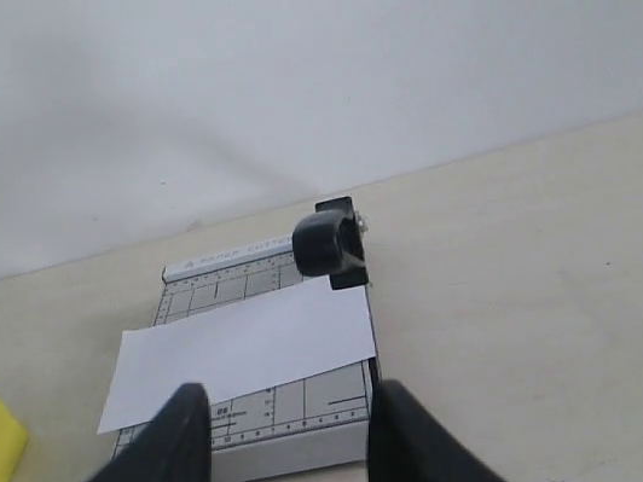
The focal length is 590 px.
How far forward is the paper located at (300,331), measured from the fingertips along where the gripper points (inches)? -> about 11.6 in
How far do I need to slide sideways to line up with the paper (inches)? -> 0.4 in to the right
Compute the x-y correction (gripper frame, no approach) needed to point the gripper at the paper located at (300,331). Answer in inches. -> 0.4 in to the right; 5.1 in down
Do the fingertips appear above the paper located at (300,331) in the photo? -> no
